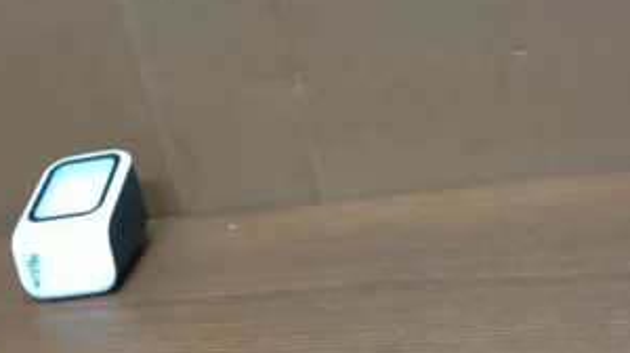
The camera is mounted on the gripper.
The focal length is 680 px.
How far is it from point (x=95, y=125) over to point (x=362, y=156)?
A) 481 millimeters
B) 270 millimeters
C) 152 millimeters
B) 270 millimeters
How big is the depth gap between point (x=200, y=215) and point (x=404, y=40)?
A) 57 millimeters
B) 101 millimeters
B) 101 millimeters
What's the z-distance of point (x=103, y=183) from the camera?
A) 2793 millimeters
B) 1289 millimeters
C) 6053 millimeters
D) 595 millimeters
D) 595 millimeters
